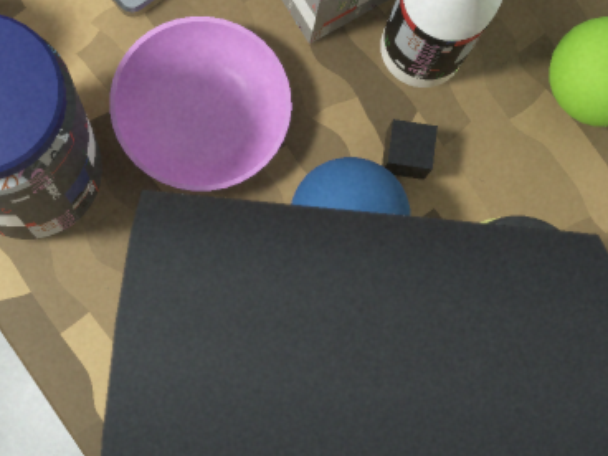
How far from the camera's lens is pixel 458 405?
8.38 inches

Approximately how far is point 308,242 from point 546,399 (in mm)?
57

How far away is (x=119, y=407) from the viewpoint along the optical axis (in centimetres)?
20.8

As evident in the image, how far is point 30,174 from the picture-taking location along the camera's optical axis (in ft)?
1.63

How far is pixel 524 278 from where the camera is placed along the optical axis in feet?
0.75

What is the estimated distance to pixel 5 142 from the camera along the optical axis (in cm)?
48.0

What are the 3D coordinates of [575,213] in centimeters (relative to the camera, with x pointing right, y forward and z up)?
(16.0, 65.2, 0.8)

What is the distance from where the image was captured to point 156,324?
211 millimetres

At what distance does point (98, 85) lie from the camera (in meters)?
0.64

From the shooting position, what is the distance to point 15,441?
1420mm

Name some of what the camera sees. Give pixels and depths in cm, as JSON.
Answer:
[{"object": "cube", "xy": [410, 149], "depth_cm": 62.4}, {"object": "bottle", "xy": [445, 5], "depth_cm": 55.5}, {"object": "bowl", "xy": [200, 103], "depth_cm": 64.2}]

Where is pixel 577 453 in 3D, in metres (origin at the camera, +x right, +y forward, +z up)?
(0.053, 0.213, -0.043)
